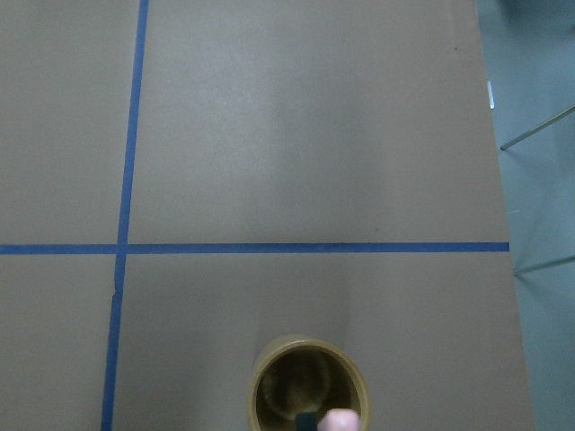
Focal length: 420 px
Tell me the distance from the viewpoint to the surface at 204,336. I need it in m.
0.411 m
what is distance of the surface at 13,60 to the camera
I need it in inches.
18.9 in
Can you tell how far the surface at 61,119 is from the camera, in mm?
464 mm
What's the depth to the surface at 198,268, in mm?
428 mm
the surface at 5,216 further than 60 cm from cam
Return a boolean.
false
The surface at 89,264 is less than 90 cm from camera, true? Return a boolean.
true
